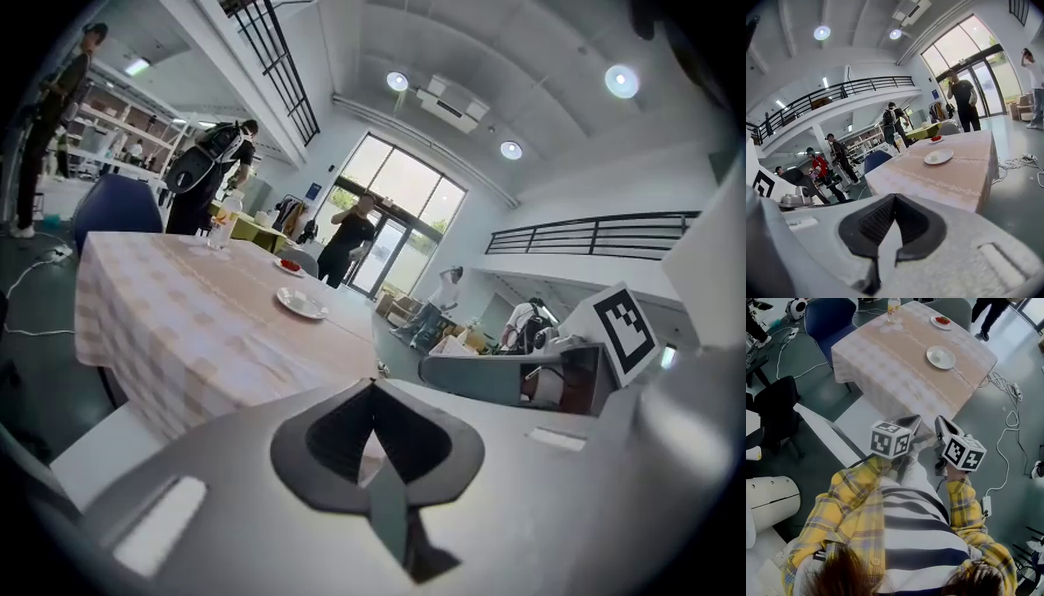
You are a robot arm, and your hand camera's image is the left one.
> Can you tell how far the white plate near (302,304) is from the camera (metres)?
It's about 0.461 metres away.
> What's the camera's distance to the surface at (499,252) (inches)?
I'd estimate 157.5 inches.
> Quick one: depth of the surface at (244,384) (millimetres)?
Around 163 millimetres.
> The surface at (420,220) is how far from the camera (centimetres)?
Estimated at 445.1 centimetres.
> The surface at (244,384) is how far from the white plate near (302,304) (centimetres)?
About 31.1 centimetres, straight-line.
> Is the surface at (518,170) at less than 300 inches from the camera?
yes
